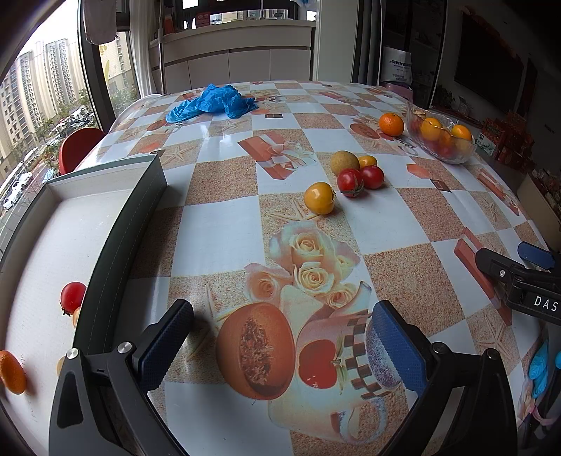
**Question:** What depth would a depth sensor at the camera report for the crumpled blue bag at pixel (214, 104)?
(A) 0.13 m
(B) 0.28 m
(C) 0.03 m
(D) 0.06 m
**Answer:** B

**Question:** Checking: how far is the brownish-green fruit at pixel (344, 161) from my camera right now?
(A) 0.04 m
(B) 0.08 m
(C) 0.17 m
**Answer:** C

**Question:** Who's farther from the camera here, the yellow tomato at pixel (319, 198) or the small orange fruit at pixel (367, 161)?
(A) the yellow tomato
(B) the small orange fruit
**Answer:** B

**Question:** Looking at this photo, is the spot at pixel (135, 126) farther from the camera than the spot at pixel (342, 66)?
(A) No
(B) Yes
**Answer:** A

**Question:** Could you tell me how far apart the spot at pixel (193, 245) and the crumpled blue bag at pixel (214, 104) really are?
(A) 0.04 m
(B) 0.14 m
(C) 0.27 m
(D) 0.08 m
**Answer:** C

